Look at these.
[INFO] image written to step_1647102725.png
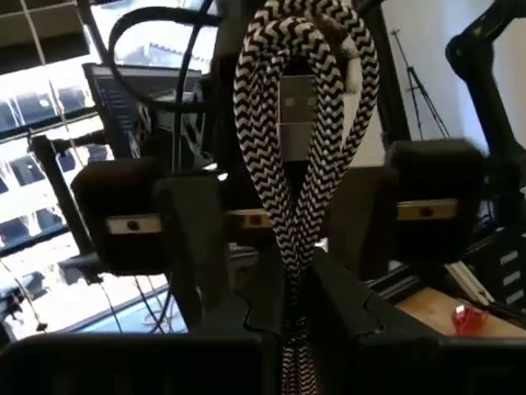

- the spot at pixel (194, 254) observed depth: 13.7 cm
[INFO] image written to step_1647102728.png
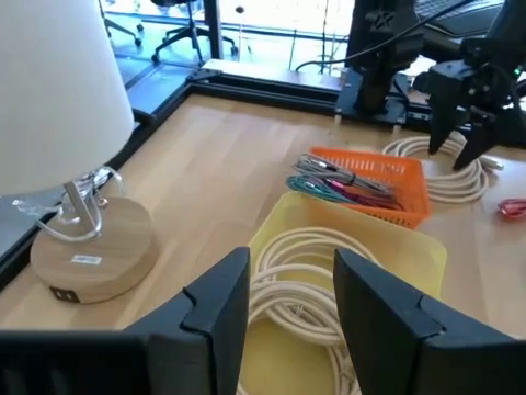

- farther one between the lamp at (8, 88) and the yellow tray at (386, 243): the yellow tray
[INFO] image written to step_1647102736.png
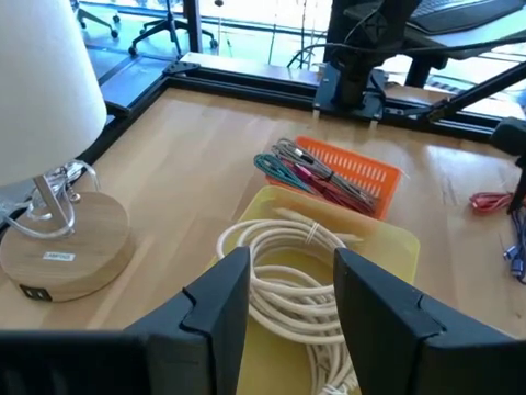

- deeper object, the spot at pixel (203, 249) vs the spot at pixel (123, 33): the spot at pixel (123, 33)
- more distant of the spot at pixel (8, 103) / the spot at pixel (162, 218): the spot at pixel (162, 218)
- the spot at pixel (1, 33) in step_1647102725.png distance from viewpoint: 243.9 cm
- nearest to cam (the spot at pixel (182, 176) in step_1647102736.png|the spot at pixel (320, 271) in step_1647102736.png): the spot at pixel (320, 271) in step_1647102736.png
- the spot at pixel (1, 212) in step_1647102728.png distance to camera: 165.9 cm
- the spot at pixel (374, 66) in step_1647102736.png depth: 60.7 cm
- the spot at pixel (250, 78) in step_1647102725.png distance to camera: 8.1 cm
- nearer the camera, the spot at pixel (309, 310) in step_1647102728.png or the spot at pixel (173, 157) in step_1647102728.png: the spot at pixel (309, 310) in step_1647102728.png
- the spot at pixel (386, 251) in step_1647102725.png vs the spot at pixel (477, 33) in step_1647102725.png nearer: the spot at pixel (386, 251) in step_1647102725.png
